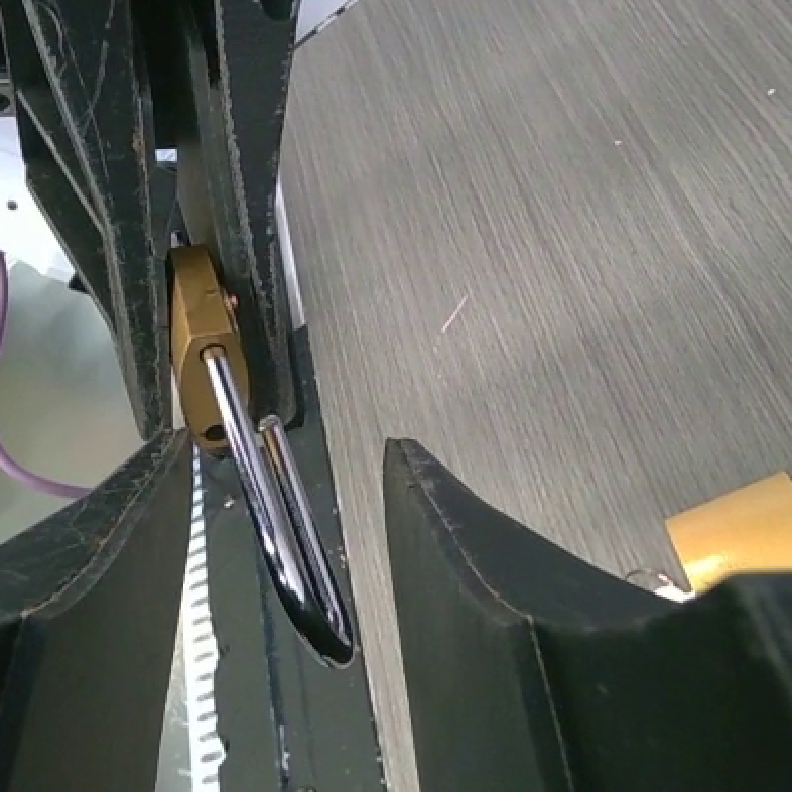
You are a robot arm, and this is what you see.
Measured sideways from the fingers, the position of the padlock at (760, 529) is 17.7 cm to the right.
Along the tool axis, the padlock at (760, 529) sits beyond the tool tip by 5.9 cm.
